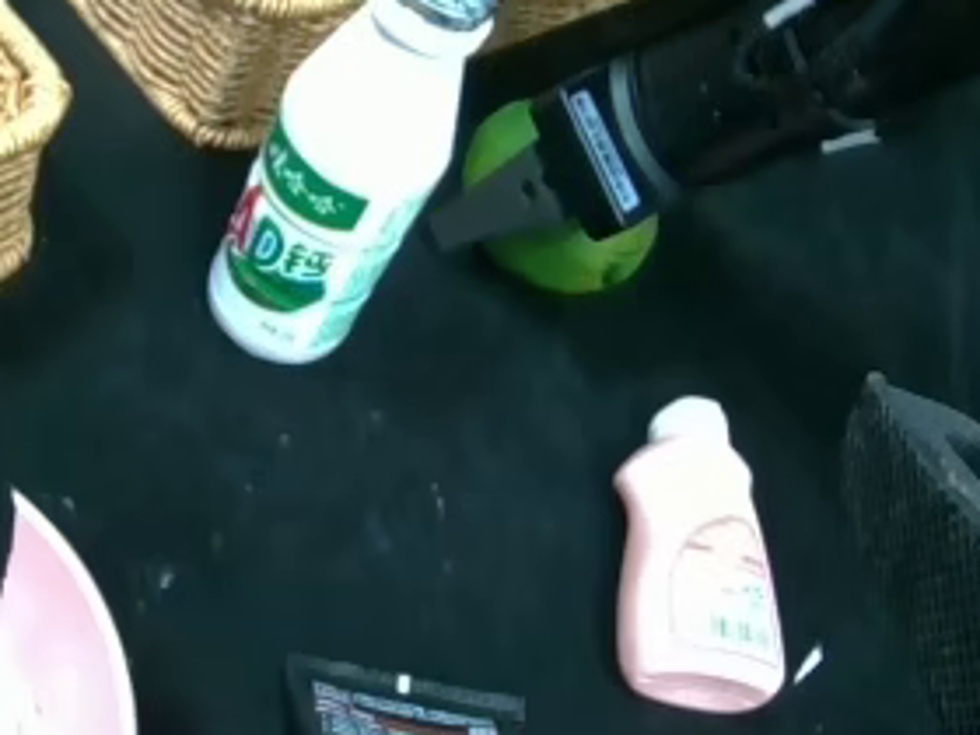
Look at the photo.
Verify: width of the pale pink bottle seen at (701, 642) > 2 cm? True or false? True.
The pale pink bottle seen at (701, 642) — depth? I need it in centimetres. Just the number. 35.4
